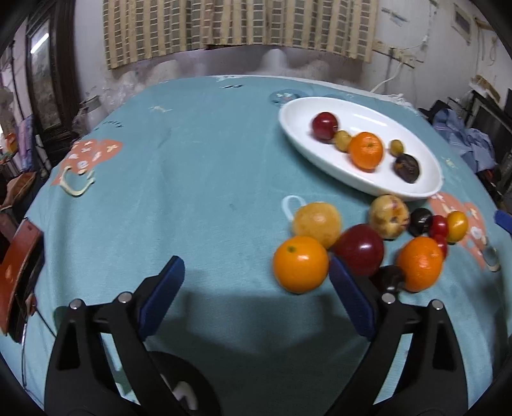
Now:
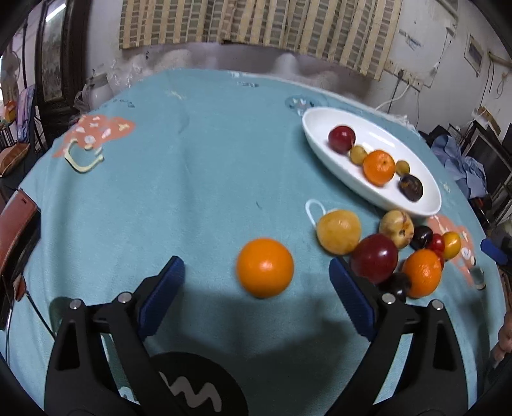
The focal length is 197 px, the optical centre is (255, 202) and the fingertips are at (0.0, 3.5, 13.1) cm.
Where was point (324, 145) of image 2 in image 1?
[307, 135]
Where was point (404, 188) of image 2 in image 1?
[399, 169]
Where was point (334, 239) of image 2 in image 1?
[308, 234]
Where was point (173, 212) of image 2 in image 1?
[151, 223]
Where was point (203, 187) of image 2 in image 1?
[180, 195]
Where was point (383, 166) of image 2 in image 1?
[369, 149]
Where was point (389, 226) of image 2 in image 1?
[377, 213]
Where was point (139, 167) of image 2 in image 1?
[125, 184]
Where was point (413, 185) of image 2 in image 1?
[408, 165]
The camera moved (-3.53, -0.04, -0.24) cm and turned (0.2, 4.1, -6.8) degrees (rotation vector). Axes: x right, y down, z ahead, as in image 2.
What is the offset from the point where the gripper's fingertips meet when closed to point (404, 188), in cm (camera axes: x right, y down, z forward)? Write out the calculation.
Same point in image 1: (399, 169)
Lens distortion: too large to triangulate
Depth ~ 21.7 cm
Right of the camera ~ 20.8 cm
Down from the camera ~ -2.0 cm
From the fingertips = (right, down, depth) - fingertips = (20.8, -2.0, 21.7) - (0.0, 3.5, 13.1) = (20.8, -5.5, 8.6) cm
Would closing now pinch that exact spot? no
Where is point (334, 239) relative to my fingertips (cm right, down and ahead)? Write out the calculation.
Same point in image 1: (308, 234)
Lens distortion: too large to triangulate
Depth ~ 14.0 cm
Right of the camera ~ 6.0 cm
Down from the camera ~ 2.8 cm
From the fingertips = (right, down, depth) - fingertips = (6.0, 2.8, 14.0) - (0.0, 3.5, 13.1) = (6.0, -0.7, 0.9) cm
Would closing now pinch that exact spot? no
